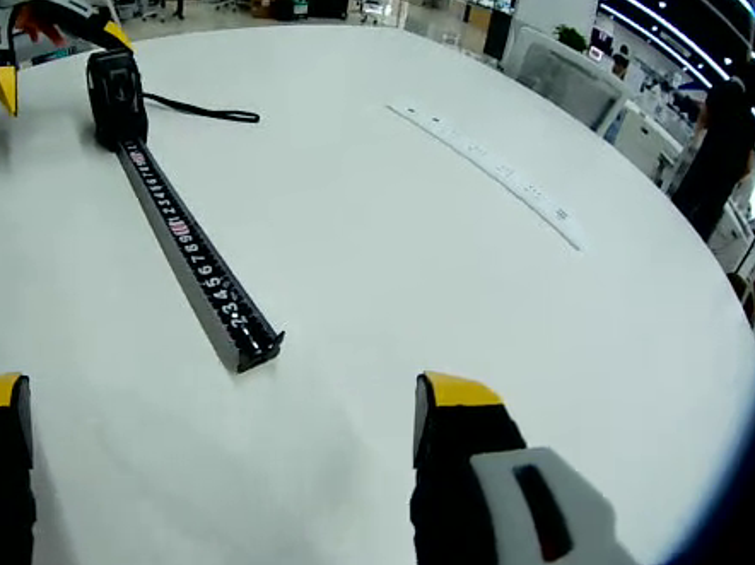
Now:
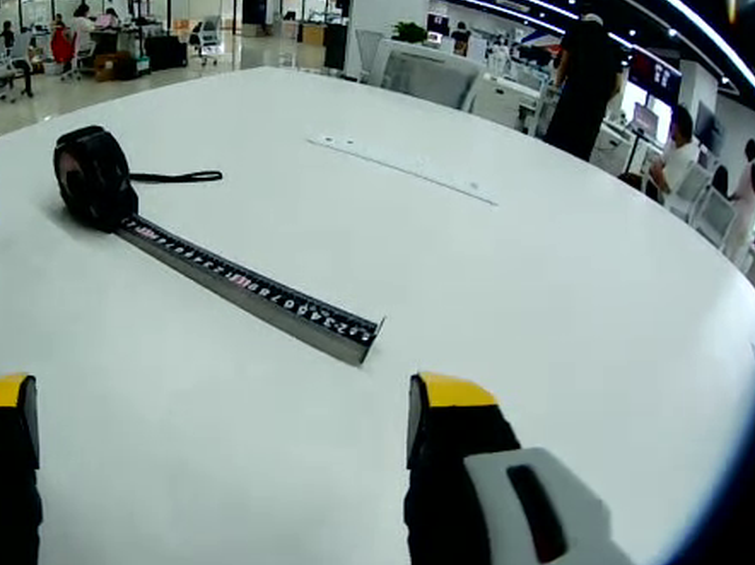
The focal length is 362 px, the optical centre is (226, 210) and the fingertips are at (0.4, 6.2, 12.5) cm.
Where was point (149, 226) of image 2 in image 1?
[144, 152]
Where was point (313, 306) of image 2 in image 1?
[227, 282]
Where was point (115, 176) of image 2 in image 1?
[119, 98]
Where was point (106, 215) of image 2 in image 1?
[110, 134]
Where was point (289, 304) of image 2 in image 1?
[204, 270]
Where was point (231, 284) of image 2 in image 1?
[168, 229]
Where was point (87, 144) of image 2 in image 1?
[106, 66]
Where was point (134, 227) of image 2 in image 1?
[131, 151]
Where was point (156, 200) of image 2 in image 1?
[180, 131]
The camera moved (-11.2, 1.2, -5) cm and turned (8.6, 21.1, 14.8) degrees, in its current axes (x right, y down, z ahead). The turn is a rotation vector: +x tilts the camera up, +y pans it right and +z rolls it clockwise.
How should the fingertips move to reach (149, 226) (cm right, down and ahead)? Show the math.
In image 1: (144, 152)
Lens distortion: small
With the camera's turn undone = (144, 152) rotated by (-8.6, -21.1, -14.8) degrees = (-22, 247)
Shift in x = -22 - 149 = -171 px
Pixels from centre = -22 - 226 = -248 px
Depth = (focal length × move right - pixels from centre × move ahead) / shift = (362 × (-11.2) - (-248) × (-5)) / (-171) = (-4054.4 - 1240) / (-171) = -5294.4 / (-171) = 31.0 cm
Right of the camera = (x - centre x) × depth / focal length = (149 - 226) × 31.0 / 362 = -6.6 cm
Down from the camera = (y - centre y) × depth / focal length = (226 - 210) × 31.0 / 362 = 1.4 cm
From the fingertips = (right, down, depth) - fingertips = (-6.6, 1.4, 31.0) - (0.4, 6.2, 12.5) = (-7.0, -4.8, 18.5) cm
If I closed now, would that point be between the fingertips? no
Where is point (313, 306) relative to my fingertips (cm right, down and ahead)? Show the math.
In image 1: (227, 282)
Lens distortion: small
With the camera's turn undone = (227, 282) rotated by (-8.6, -21.1, -14.8) degrees = (115, 362)
Shift in x = 115 - 313 = -198 px
Pixels from centre = 115 - 226 = -111 px
Depth = (focal length × move right - pixels from centre × move ahead) / shift = (362 × (-11.2) - (-111) × (-5)) / (-198) = (-4054.4 - 555) / (-198) = -4609.4 / (-198) = 23.3 cm
Right of the camera ≈ 5.8 cm
Down from the camera ≈ 6.5 cm
From the fingertips = (right, down, depth) - fingertips = (5.8, 6.5, 23.3) - (0.4, 6.2, 12.5) = (5.4, 0.3, 10.8) cm
If I closed now, would that point be between the fingertips? no
